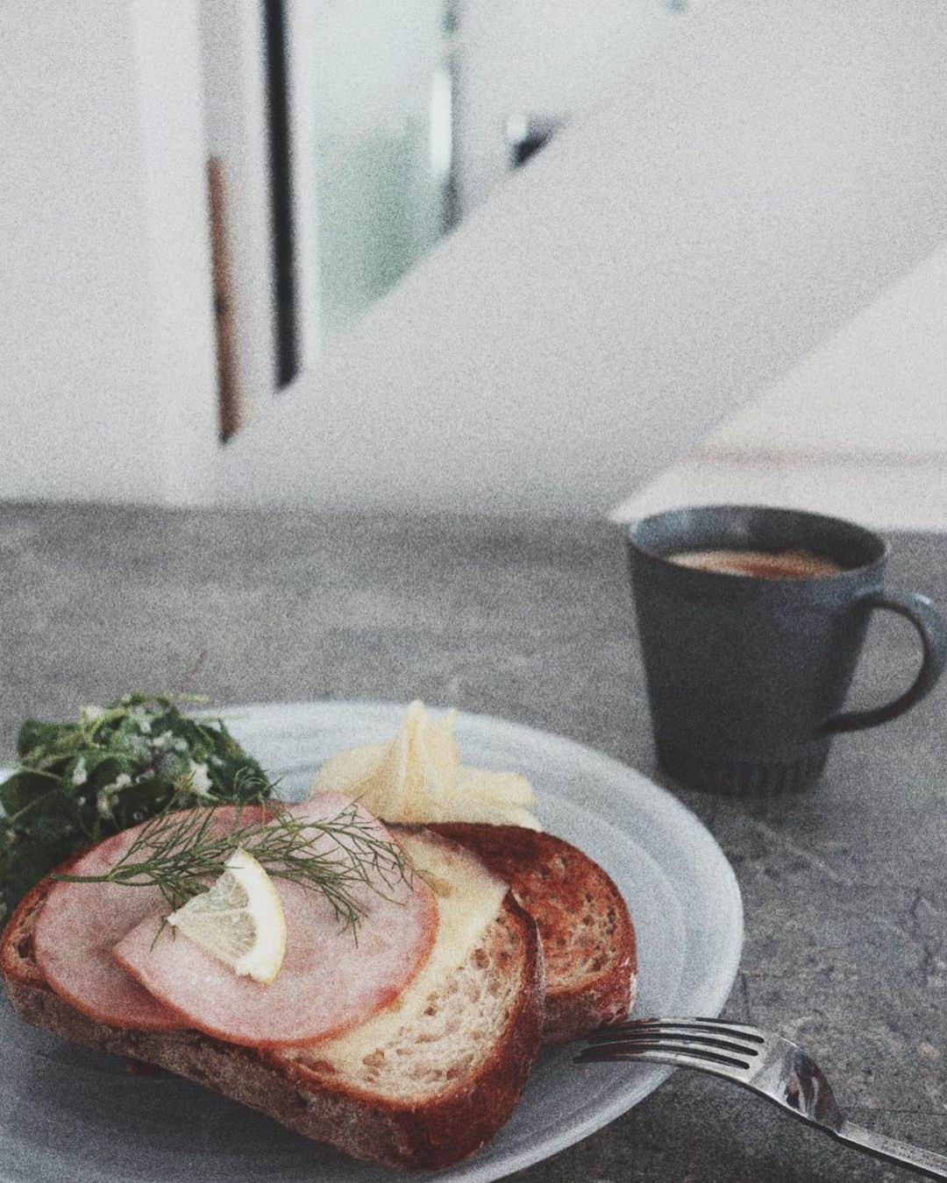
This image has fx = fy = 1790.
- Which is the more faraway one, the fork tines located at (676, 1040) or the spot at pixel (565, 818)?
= spot at pixel (565, 818)
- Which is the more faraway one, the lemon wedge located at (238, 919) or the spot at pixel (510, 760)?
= spot at pixel (510, 760)
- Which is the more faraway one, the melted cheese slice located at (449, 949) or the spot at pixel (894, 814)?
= spot at pixel (894, 814)
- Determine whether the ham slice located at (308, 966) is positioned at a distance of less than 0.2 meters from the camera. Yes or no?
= No.
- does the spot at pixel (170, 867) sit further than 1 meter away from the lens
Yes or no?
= No.
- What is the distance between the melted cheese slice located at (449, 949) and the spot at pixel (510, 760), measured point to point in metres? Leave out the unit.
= 0.165
